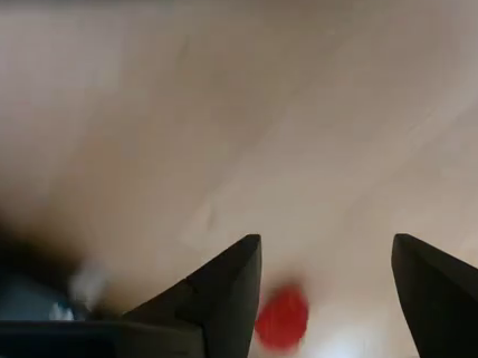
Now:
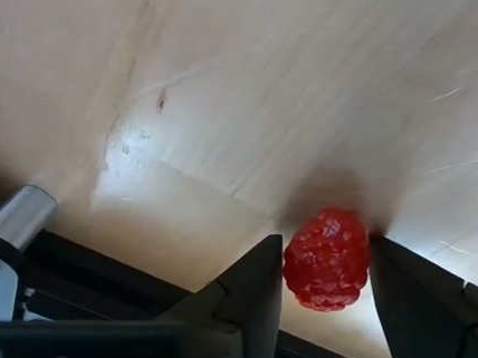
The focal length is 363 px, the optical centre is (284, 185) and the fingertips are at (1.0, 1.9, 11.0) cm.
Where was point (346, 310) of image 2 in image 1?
[297, 352]
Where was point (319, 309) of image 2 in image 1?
[276, 349]
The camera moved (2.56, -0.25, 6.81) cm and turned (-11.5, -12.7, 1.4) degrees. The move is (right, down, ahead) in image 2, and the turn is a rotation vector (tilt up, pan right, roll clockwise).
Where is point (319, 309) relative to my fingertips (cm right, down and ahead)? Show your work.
In image 1: (276, 349)
Lens distortion: small
Without the rotation = (276, 349) rotated by (11.5, 12.7, -1.4) degrees = (359, 269)
Shift in x = 359 − 319 = 40 px
Pixels from centre = 359 − 284 = 75 px
Depth = (focal length × move right − pixels from centre × move ahead) ÷ shift = (363 × 2.56 − 75 × 6.81) ÷ 40 = (929.28 − 510.75) ÷ 40 = 418.53 ÷ 40 = 10.5 cm
Right of the camera = (x − centre x) × depth ÷ focal length = (319 − 284) × 10.5 ÷ 363 = 1.0 cm
Down from the camera = (y − centre y) × depth ÷ focal length = (309 − 185) × 10.5 ÷ 363 = 3.6 cm
From the fingertips = (right, down, depth) − fingertips = (1.0, 3.6, 10.5) − (1.0, 1.9, 11.0) = (0.0, 1.7, -0.5) cm
Is that point where the fingertips would close? maybe
